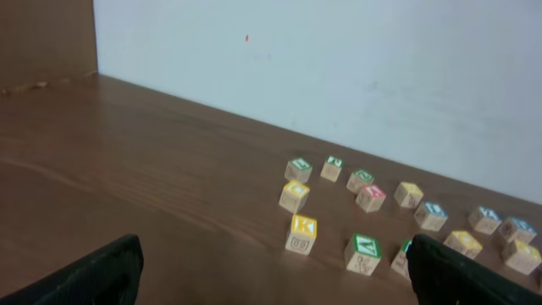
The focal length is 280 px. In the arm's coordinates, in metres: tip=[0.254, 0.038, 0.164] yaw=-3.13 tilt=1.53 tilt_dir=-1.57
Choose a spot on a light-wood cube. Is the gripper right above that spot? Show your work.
Light-wood cube: at (301, 232)
Going straight down, the gripper lands: below the image
Offset right in the image ≈ 0.071 m
Offset up in the image ≈ 0.165 m
Image right, in the arm's axes = (cos(yaw), sin(yaw)) = (cos(-3.13), sin(-3.13)) = (-1.000, -0.012)
Image up, in the arm's axes = (-sin(yaw), cos(yaw)) = (0.012, -1.000)
Move = offset right × image right + offset up × image up = 0.071 × (-1.000, -0.012) + 0.165 × (0.012, -1.000) = (-0.069, -0.166) m
New position = tip + move = (0.254, 0.038) + (-0.069, -0.166) = (0.185, -0.128) m
Length of the move = √((-0.069)² + (-0.166)²) = 0.180 m
Lined up (within 0.02 m)? 0.180 ≥ 0.02, so no
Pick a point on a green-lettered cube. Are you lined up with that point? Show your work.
Green-lettered cube: at (362, 178)
Going straight down, the gripper lands: below the image
Offset right in the image ≈ 0.187 m
Offset up in the image ≈ 0.311 m
Image right, in the arm's axes = (cos(yaw), sin(yaw)) = (cos(-3.13), sin(-3.13)) = (-1.000, -0.012)
Image up, in the arm's axes = (-sin(yaw), cos(yaw)) = (0.012, -1.000)
Move = offset right × image right + offset up × image up = 0.187 × (-1.000, -0.012) + 0.311 × (0.012, -1.000) = (-0.183, -0.313) m
New position = tip + move = (0.254, 0.038) + (-0.183, -0.313) = (0.071, -0.275) m
Length of the move = √((-0.183)² + (-0.313)²) = 0.363 m
Lined up (within 0.02 m)? 0.363 ≥ 0.02, so no
